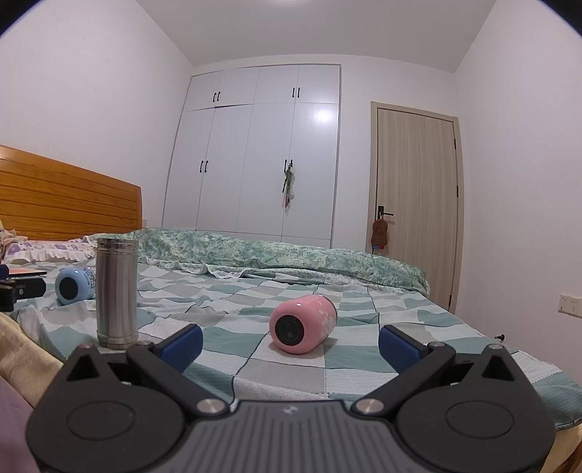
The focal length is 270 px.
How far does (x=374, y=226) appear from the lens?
225.1 cm

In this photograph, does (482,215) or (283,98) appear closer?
(482,215)

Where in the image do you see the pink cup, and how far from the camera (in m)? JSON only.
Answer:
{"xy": [301, 324], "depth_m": 0.373}

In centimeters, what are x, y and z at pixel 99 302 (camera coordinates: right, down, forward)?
(-25.7, 5.3, 29.1)

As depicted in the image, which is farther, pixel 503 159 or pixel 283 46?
pixel 283 46

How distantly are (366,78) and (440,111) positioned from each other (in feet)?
2.710

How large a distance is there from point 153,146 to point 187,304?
237.2 centimetres

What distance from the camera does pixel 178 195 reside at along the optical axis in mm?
2572

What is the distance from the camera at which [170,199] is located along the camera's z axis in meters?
2.587

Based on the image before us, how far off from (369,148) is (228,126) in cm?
140.6

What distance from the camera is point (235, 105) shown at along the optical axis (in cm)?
244.7

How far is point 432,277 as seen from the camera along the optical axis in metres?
2.213

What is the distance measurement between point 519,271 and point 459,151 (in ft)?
4.696

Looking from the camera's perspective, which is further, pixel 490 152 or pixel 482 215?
pixel 482 215

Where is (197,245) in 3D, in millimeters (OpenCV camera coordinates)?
(-507, -91, 1389)

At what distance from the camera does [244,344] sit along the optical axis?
1.284 ft

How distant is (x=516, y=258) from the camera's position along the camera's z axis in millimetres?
1333

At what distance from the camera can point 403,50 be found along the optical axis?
1987mm
